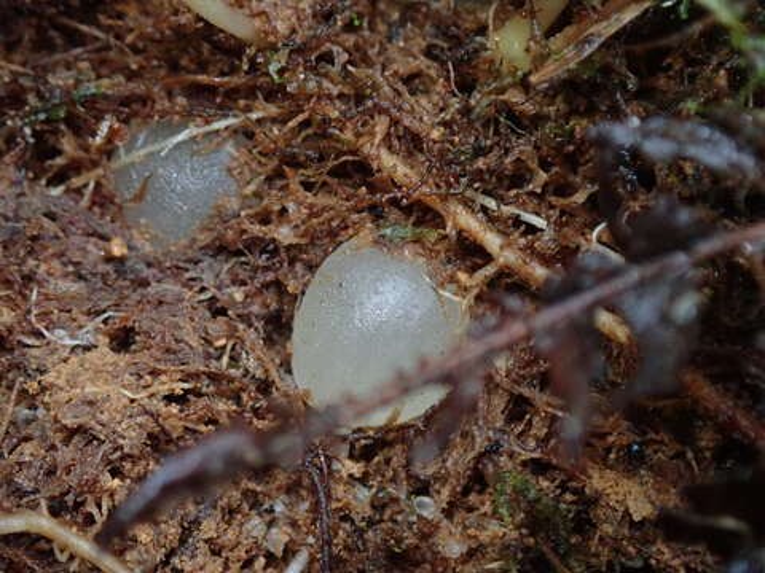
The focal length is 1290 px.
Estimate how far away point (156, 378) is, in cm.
7.3
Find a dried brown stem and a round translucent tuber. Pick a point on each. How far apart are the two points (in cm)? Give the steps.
Dried brown stem: pixel (482, 231), depth: about 7.2 cm
Round translucent tuber: pixel (372, 328), depth: about 6.9 cm
Offset across the image: about 0.8 cm
Depth offset = 7.2 - 6.9 = 0.3 cm
Straight-line distance = sqrt(offset across the image^2 + depth offset^2) = sqrt(0.8^2 + 0.3^2) = 0.9 cm
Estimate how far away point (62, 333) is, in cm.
7.4
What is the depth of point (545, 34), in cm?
7.4
